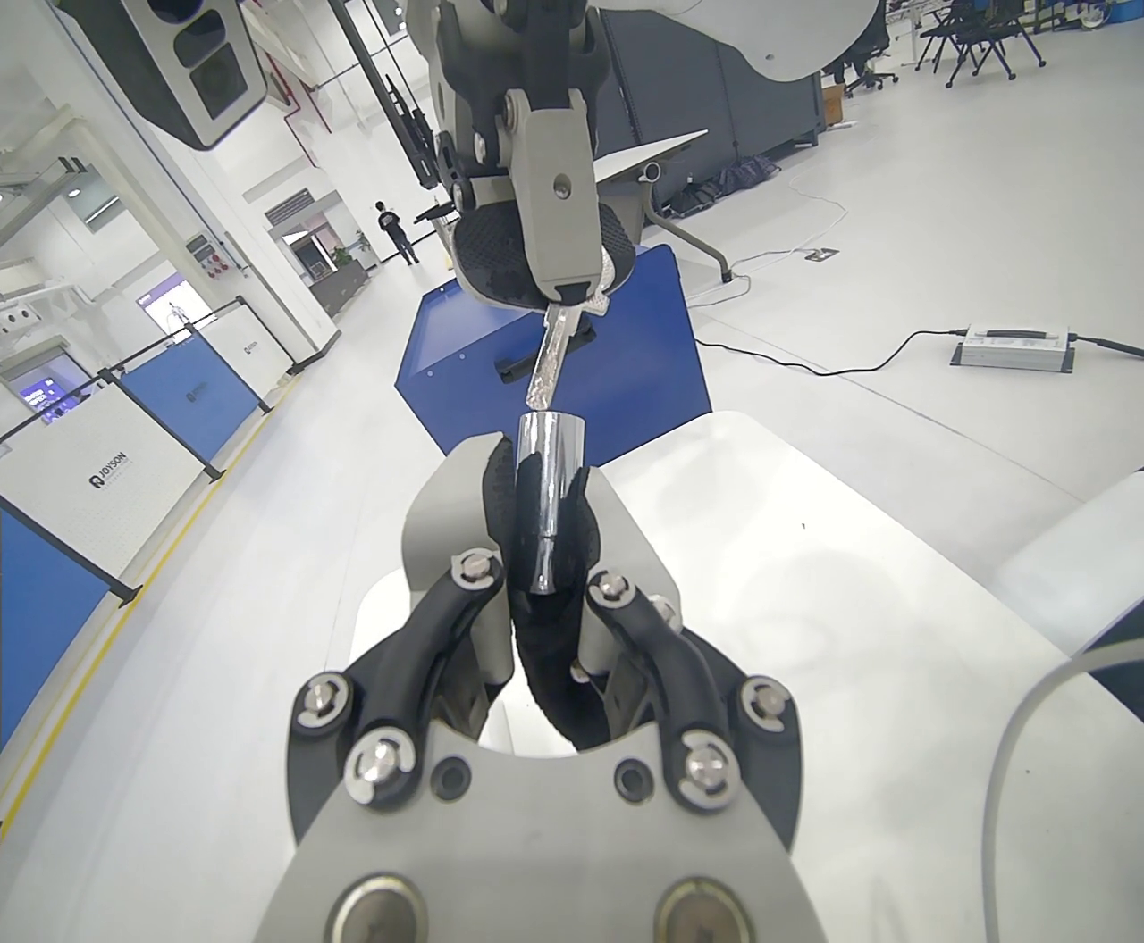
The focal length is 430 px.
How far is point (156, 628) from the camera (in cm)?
216.2
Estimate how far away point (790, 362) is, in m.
1.651
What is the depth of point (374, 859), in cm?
5.1
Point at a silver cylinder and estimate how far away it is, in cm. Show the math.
Location: (550, 440)
Endpoints: (543, 594), (552, 410)
Apparent size = sqrt((552 - 543)**2 + (594 - 410)**2) = 184 px
Actual size ~ 5.3 cm
Depth = focal length * actual size / apparent size = 430 * 5.3 / 184 = 12.4 cm
